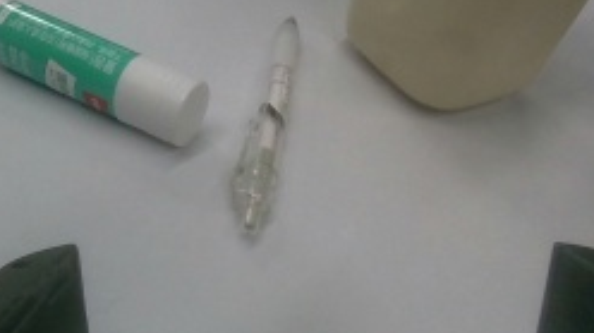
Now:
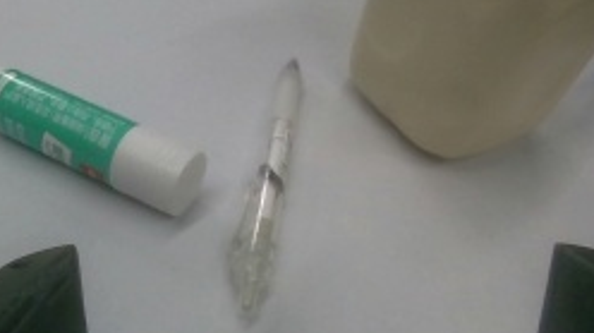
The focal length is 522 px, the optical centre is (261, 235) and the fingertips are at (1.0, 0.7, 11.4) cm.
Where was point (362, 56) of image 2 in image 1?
[359, 12]
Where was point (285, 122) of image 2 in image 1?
[285, 68]
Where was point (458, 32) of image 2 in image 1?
out of view
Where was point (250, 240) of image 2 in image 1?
[252, 166]
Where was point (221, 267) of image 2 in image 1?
[224, 194]
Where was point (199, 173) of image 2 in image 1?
[202, 106]
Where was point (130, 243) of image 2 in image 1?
[133, 170]
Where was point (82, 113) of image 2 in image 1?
[87, 41]
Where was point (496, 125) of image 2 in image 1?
[490, 76]
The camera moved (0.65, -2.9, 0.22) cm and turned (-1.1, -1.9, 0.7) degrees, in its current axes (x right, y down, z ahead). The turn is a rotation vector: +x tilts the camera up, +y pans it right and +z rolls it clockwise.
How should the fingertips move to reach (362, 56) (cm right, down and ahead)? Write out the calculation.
Match in image 1: (359, 12)
Lens distortion: small
Without the rotation = (359, 12) rotated by (1.1, 1.9, -0.7) degrees = (375, -3)
Parallax in y = -3 - 56 = -59 px
Pixels from centre = -3 - 235 = -238 px
Depth = (focal length * move down - pixels from centre * move ahead) / parallax = (522 * (-2.9) - (-238) * 0.22) / (-59) = (-1513.8 - (-52.36)) / (-59) = -1461.44 / (-59) = 24.8 cm
Right of the camera = (x - centre x) * depth / focal length = (362 - 261) * 24.8 / 522 = 4.8 cm
Down from the camera = (y - centre y) * depth / focal length = (56 - 235) * 24.8 / 522 = -8.5 cm
Offset = (right, down, depth) - fingertips = (4.8, -8.5, 24.8) - (1.0, 0.7, 11.4) = (3.8, -9.2, 13.4) cm
Is that point where the fingertips would close? no
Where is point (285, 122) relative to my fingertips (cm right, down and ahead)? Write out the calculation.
Match in image 1: (285, 68)
Lens distortion: small
Without the rotation = (285, 68) rotated by (1.1, 1.9, -0.7) degrees = (300, 56)
Parallax in y = 56 - 122 = -66 px
Pixels from centre = 56 - 235 = -179 px
Depth = (focal length * move down - pixels from centre * move ahead) / parallax = (522 * (-2.9) - (-179) * 0.22) / (-66) = (-1513.8 - (-39.38)) / (-66) = -1474.42 / (-66) = 22.3 cm
Right of the camera = (x - centre x) * depth / focal length = (285 - 261) * 22.3 / 522 = 1.0 cm
Down from the camera = (y - centre y) * depth / focal length = (122 - 235) * 22.3 / 522 = -4.8 cm
Offset = (right, down, depth) - fingertips = (1.0, -4.8, 22.3) - (1.0, 0.7, 11.4) = (0.0, -5.5, 10.9) cm
Is that point where the fingertips would close? no
